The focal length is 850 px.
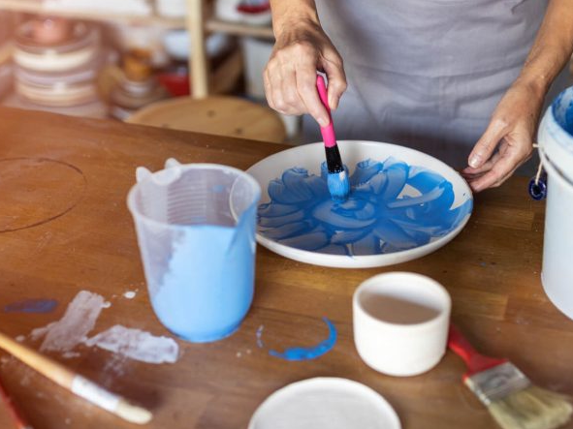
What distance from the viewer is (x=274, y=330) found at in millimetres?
1015

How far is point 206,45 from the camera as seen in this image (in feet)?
9.92

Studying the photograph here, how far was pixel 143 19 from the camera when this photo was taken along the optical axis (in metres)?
2.98

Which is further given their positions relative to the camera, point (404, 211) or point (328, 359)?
point (404, 211)

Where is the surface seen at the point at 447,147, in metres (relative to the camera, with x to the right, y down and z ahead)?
(0.32, -0.13, 1.69)

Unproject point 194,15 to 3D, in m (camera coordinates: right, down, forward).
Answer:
(-0.31, -0.67, 2.88)

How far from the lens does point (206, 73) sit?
9.79 feet

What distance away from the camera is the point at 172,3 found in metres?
2.96

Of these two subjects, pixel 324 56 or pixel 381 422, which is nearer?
pixel 381 422

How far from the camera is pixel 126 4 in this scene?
9.78 ft

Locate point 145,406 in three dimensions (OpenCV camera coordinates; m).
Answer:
(-0.15, 0.20, 0.92)

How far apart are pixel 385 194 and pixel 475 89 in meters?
0.48

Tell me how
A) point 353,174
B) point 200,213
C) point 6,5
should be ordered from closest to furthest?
point 200,213 → point 353,174 → point 6,5

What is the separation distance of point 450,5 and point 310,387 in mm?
867

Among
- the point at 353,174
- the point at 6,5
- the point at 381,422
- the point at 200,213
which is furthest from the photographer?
the point at 6,5

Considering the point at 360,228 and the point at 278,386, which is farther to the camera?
the point at 360,228

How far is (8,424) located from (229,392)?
0.74 ft

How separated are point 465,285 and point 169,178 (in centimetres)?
40

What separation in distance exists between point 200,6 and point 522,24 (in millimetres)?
1525

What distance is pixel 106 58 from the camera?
3383 mm

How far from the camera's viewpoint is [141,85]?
10.2 feet

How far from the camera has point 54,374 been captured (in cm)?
94

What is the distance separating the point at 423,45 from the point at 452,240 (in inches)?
21.7
